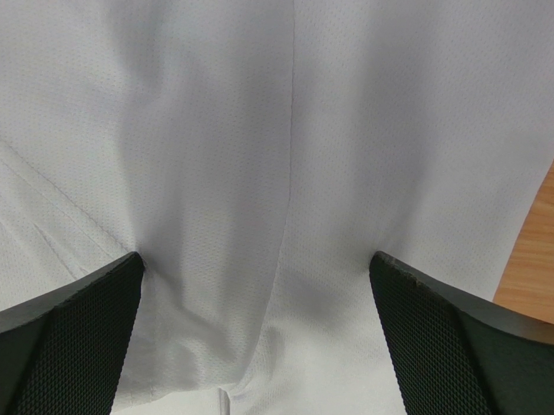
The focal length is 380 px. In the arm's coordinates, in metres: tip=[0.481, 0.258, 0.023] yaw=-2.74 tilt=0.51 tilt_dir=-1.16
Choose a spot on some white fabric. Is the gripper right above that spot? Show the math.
White fabric: at (253, 139)
Spot straight below the gripper: (258, 254)
Error right in the image ≈ -0.001 m
Error up in the image ≈ 0.045 m
Image right, in the arm's axes = (cos(yaw), sin(yaw)) = (cos(-2.74), sin(-2.74)) = (-0.920, -0.391)
Image up, in the arm's axes = (-sin(yaw), cos(yaw)) = (0.391, -0.920)
Move = error right · image right + error up · image up = -0.001 · (-0.920, -0.391) + 0.045 · (0.391, -0.920) = (0.019, -0.041) m
New position = tip + move = (0.481, 0.258) + (0.019, -0.041) = (0.500, 0.217) m
Length of the move = √(0.019² + (-0.041)²) = 0.045 m
Lined up (within 0.02 m)? 0.045 ≥ 0.02, so no
